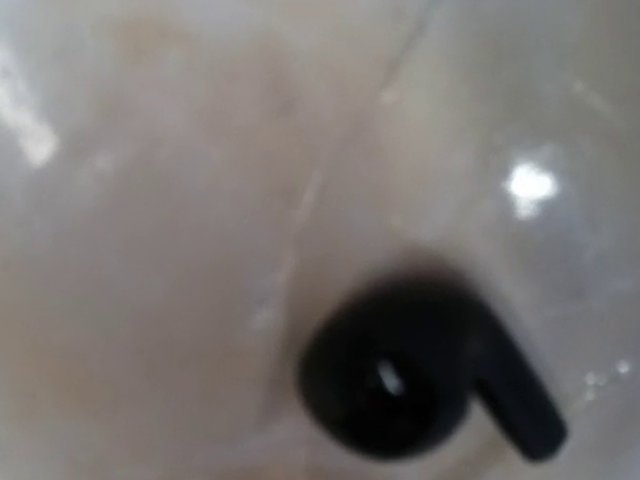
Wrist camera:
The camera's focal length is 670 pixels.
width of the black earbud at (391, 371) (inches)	0.7
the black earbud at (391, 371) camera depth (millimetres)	61
